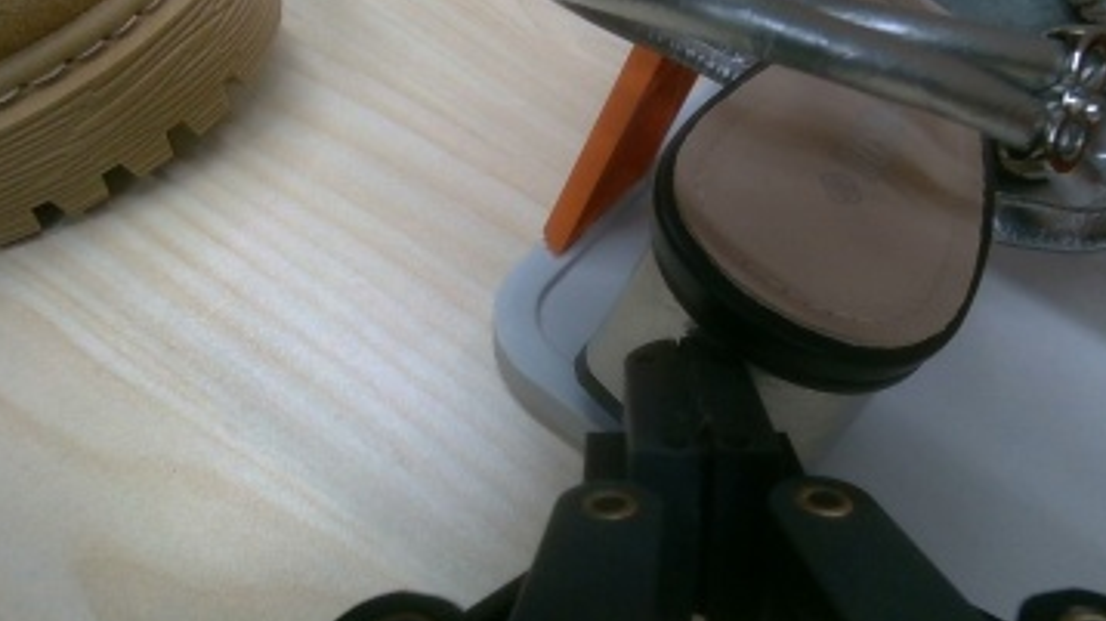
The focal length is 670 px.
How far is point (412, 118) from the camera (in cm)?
18.8
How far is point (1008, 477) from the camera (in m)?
0.15
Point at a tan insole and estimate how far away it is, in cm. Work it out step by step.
Location: (829, 180)
Opposite edges: (677, 160), (977, 257)
Size in pixels = sqrt((977 - 677)^2 + (257 - 160)^2) = 315 px
Real size: about 4.4 cm
Depth = focal length * real size / size in pixels = 670 * 4.4 / 315 = 9.4 cm
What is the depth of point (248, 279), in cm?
15.8
